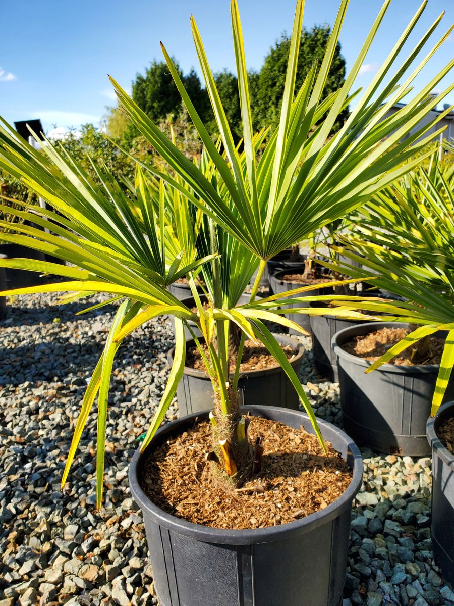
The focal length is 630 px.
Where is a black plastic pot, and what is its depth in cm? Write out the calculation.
Pixel: (247, 384)
Edges: (176, 391), (296, 373)
Size in the image = √((296 - 176)² + (391 - 373)²) = 121 px
Actual size ≈ 35.3 cm
Distance from the camera = focal length × actual size / size in the image = 630 × 35.3 / 121 = 183.8 cm
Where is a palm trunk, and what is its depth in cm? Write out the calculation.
Pixel: (229, 445)
Edges: (228, 388), (232, 489)
Size in the image = √((232 - 228)² + (489 - 388)²) = 101 px
Actual size ≈ 20.4 cm
Distance from the camera = focal length × actual size / size in the image = 630 × 20.4 / 101 = 127.2 cm
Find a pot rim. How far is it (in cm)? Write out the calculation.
Pixel: (247, 533)
Edges: (134, 499), (359, 486)
Size in the image = √((359 - 134)² + (499 - 486)²) = 225 px
Actual size ≈ 40.4 cm
Distance from the camera = focal length × actual size / size in the image = 630 × 40.4 / 225 = 113.1 cm
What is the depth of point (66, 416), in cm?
207.7
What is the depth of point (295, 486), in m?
1.286
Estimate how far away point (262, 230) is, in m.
1.068
